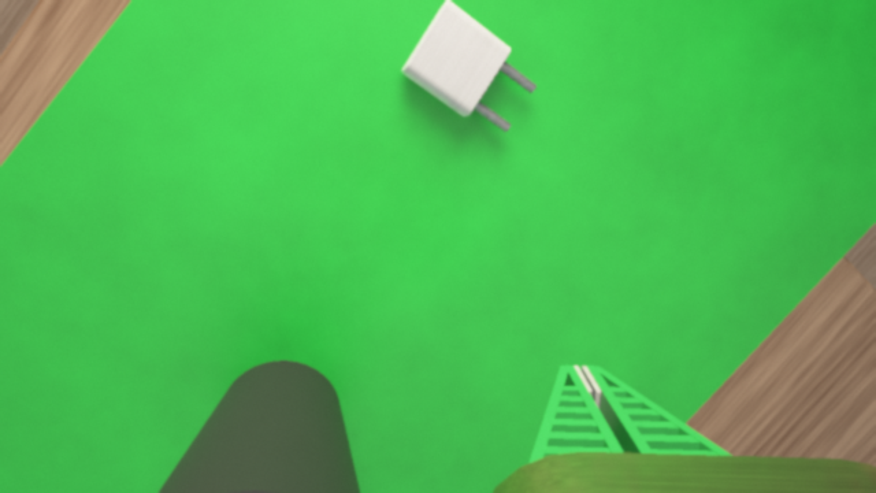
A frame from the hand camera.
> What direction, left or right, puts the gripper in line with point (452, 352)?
Left
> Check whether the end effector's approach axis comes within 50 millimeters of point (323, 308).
Nope
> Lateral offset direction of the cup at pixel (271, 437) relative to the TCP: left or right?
Left
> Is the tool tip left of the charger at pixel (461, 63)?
Nope
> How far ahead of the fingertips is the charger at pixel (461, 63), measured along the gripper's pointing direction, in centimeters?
6.7 centimeters
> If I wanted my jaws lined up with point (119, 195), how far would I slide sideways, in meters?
Left: 0.169 meters
